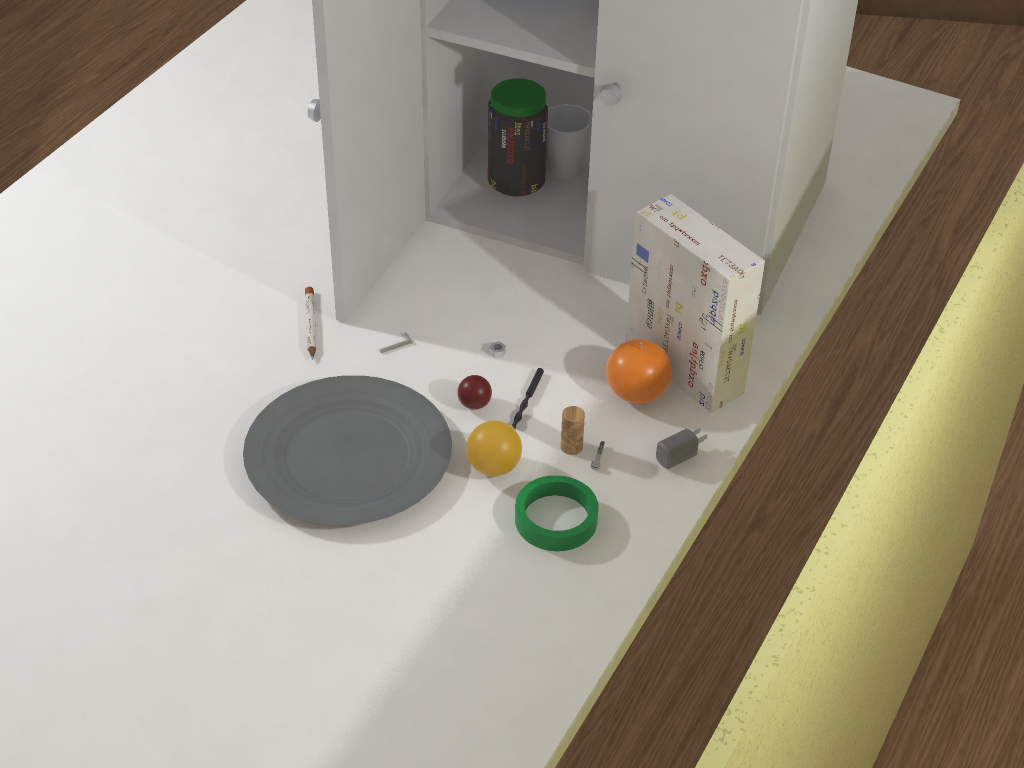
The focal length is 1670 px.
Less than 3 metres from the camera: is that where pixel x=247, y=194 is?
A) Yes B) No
A
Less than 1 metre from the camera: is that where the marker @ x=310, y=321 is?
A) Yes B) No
B
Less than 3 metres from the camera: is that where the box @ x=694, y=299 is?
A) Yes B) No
A
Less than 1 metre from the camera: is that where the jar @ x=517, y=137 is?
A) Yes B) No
B
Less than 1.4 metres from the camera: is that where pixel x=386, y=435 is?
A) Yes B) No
B
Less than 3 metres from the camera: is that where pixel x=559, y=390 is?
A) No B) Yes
B
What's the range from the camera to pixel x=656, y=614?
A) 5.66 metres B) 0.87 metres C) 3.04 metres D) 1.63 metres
C
